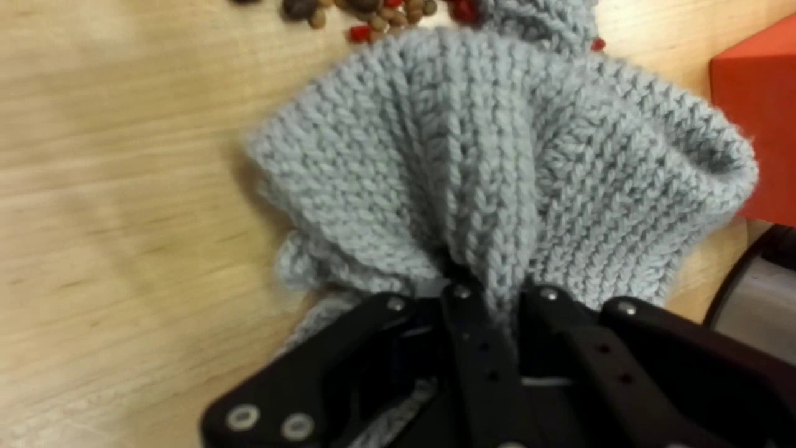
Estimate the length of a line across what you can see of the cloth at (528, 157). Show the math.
Physical span ≈ 14.9 cm
Opposite edges: (262, 193), (738, 130)
Span in the image = √((738 - 262)² + (193 - 130)²) = 480 px
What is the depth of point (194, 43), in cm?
12.5
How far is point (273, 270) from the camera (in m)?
0.15
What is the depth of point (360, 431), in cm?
10.6
